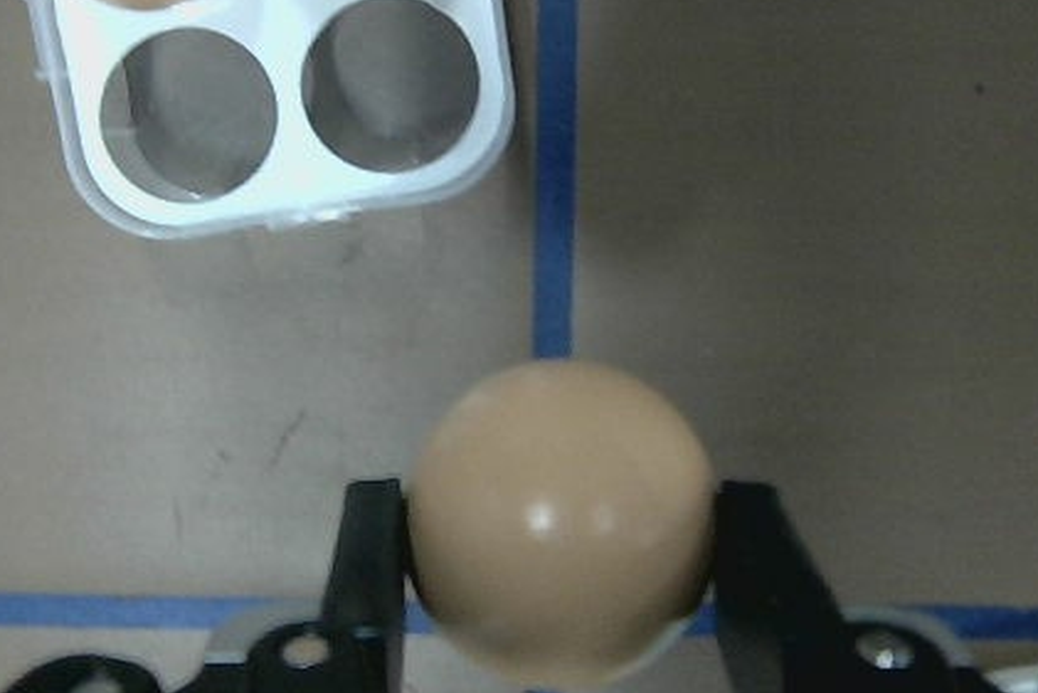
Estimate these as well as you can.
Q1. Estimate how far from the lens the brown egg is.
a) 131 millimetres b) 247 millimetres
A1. a

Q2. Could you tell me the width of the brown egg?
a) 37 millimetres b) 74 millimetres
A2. a

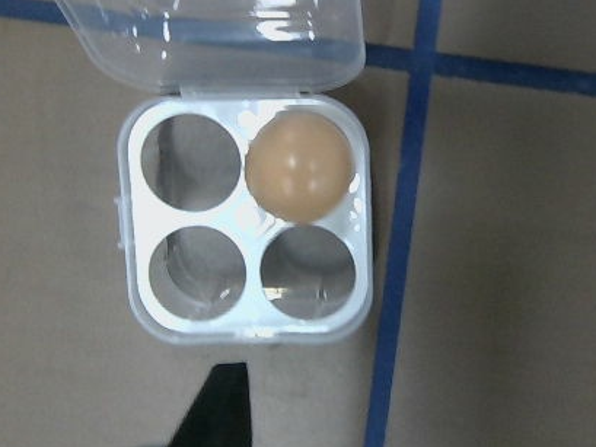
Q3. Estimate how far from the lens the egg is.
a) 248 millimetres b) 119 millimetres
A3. a

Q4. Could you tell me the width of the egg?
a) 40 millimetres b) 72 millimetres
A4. a

